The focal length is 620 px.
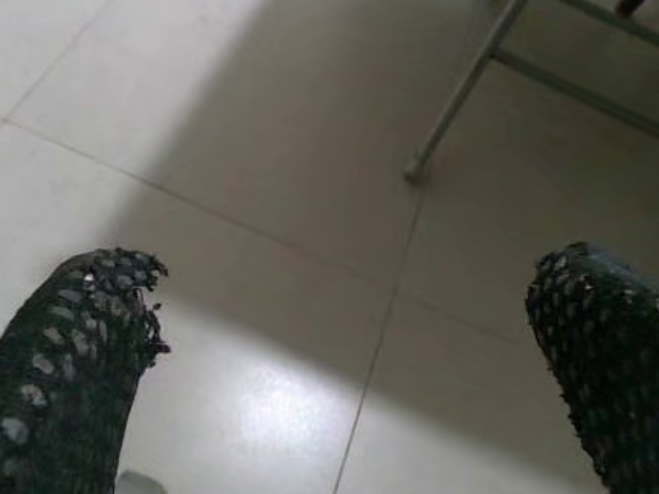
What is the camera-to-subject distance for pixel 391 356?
828mm

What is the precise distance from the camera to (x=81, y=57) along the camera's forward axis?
0.90m

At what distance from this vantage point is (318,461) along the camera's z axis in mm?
739

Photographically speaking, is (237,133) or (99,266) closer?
(99,266)

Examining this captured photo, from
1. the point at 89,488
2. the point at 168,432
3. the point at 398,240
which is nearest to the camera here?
the point at 89,488

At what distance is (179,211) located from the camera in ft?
2.74

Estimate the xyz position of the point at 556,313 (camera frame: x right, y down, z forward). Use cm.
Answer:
(3.3, 1.0, 9.3)

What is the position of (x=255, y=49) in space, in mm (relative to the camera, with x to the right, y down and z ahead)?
(-120, -320, 1000)

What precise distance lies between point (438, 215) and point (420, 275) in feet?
0.36

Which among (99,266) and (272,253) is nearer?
(99,266)

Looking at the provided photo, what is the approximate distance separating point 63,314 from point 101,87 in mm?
900

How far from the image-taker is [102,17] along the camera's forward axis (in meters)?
0.94

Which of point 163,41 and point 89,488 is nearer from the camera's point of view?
point 89,488

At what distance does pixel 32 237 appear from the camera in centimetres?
76.3

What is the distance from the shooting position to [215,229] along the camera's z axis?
0.84 meters

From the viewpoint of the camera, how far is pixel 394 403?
800 millimetres

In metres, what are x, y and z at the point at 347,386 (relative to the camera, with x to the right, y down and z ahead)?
(0.022, 0.176, 0.792)

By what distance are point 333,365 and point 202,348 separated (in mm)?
168

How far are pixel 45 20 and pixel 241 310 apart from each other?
544 millimetres

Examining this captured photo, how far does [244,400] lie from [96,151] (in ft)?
1.30

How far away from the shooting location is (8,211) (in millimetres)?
769

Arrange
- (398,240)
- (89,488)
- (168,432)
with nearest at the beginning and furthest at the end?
(89,488)
(168,432)
(398,240)

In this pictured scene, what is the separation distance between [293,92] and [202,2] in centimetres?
22.7
